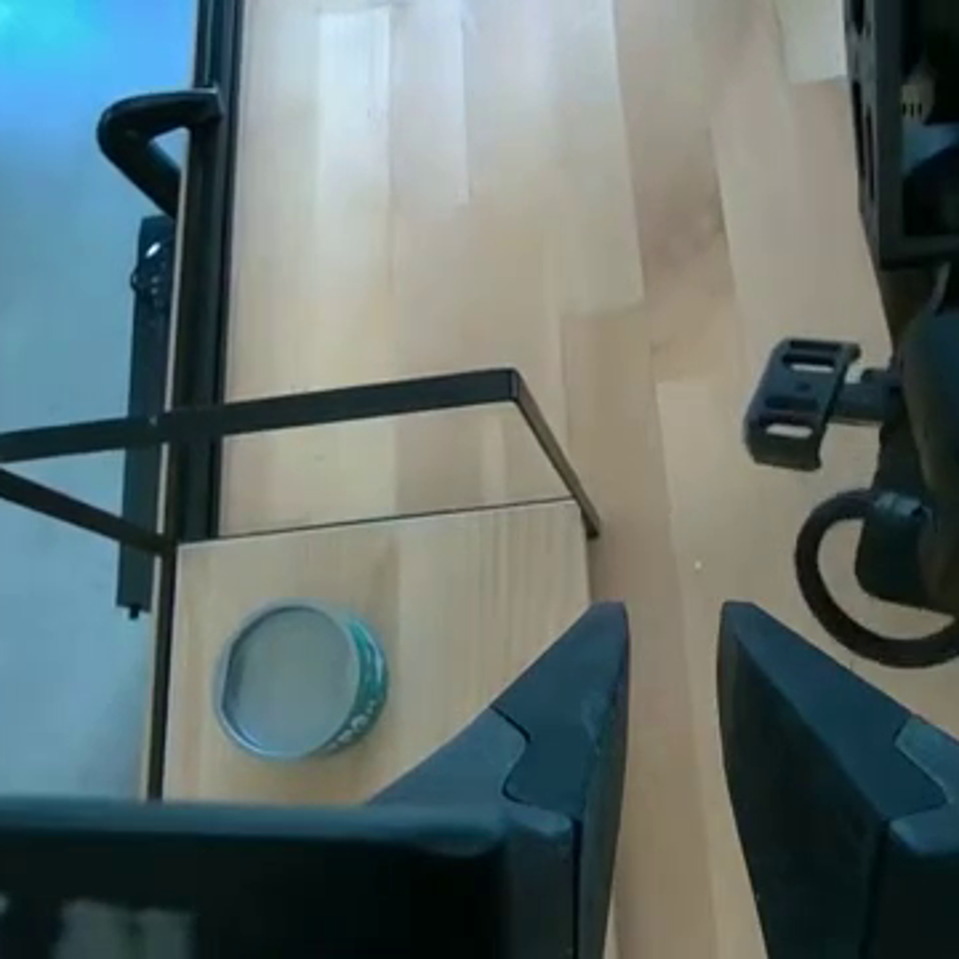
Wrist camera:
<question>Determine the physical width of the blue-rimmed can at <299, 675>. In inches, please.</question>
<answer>2.7 inches</answer>
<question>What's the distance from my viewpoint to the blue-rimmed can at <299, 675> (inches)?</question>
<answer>14.2 inches</answer>
